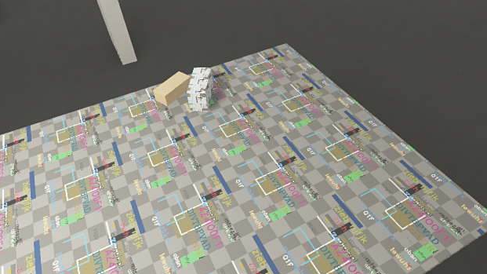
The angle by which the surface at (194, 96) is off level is 88 deg.
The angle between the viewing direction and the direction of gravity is 43 deg.
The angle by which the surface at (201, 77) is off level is 0 deg.
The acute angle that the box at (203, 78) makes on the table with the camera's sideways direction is 86 deg.
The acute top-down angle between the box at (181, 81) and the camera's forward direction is 36 deg.
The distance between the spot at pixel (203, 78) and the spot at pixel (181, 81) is 10cm.
